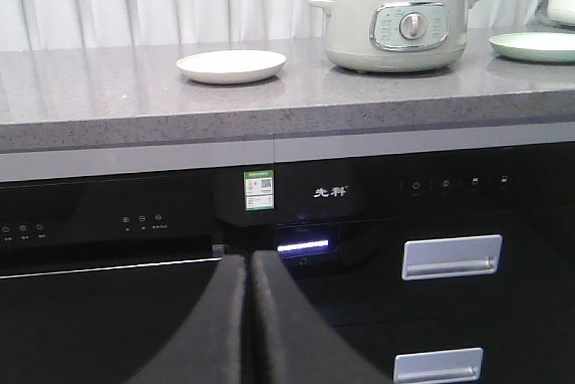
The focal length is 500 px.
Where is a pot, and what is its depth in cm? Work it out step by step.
Pixel: (403, 31)
Edges: (325, 32), (466, 25)
Apparent size = √((466 − 325)² + (32 − 25)²) = 141 px
True size ≈ 22.8 cm
Depth = focal length × true size ÷ apparent size = 500 × 22.8 ÷ 141 = 80.9 cm
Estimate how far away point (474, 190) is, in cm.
78.2
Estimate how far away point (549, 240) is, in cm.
82.9
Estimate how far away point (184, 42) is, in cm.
127.8
